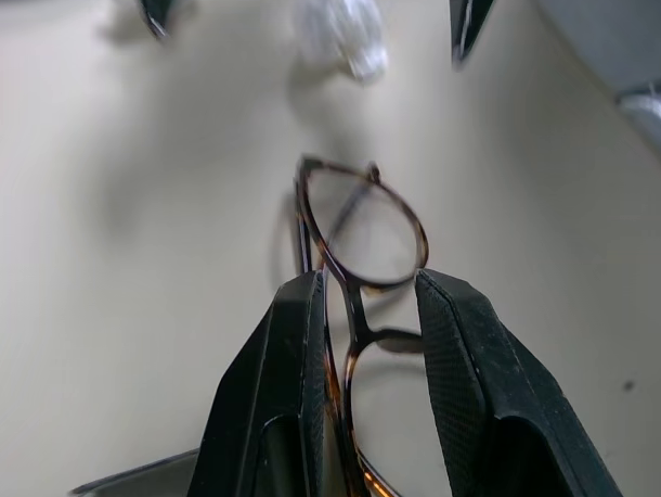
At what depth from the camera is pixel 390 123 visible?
0.182 meters

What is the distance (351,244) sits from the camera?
6.21 inches

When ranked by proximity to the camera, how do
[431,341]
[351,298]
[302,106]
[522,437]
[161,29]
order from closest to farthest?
[522,437]
[431,341]
[161,29]
[351,298]
[302,106]

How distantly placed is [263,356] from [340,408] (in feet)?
0.220

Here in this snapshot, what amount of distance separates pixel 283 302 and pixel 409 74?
15.2 centimetres

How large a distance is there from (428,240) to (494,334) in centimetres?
8.9

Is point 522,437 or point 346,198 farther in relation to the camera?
point 346,198

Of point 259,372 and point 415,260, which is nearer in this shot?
point 259,372

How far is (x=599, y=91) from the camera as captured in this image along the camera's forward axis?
0.595 ft

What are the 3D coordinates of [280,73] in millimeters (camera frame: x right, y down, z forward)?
(-24, -83, 201)

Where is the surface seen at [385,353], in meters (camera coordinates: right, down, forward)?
(0.018, 0.034, 0.138)

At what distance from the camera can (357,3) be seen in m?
0.186

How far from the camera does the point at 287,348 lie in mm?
69

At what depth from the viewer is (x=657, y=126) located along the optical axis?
171 millimetres

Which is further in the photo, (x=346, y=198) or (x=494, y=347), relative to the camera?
(x=346, y=198)

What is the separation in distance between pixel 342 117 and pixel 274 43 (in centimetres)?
6.0

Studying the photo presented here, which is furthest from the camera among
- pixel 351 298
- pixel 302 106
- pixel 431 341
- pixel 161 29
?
pixel 302 106

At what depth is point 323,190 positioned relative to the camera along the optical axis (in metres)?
0.169

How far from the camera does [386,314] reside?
0.145 meters

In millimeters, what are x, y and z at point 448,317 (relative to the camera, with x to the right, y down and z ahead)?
(20, 12, 75)

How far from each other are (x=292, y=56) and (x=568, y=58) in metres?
0.126

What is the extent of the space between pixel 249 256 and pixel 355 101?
0.279ft

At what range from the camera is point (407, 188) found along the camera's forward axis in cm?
16.6
